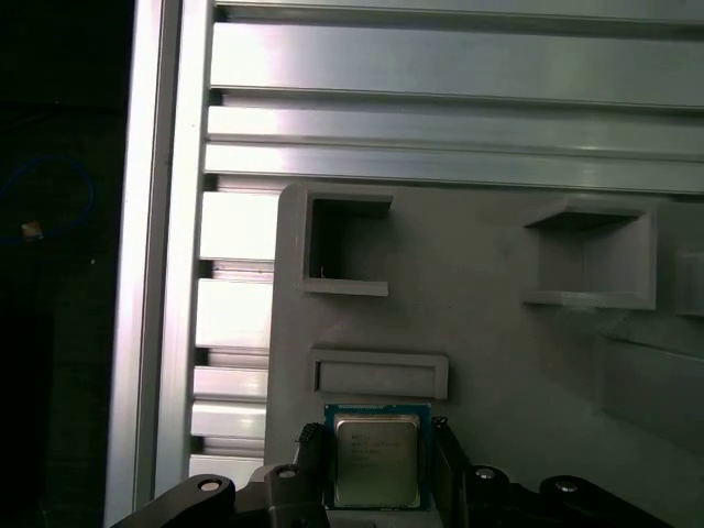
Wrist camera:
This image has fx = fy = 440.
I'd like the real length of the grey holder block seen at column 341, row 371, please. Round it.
6 cm
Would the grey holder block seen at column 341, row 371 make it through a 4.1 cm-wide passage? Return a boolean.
True
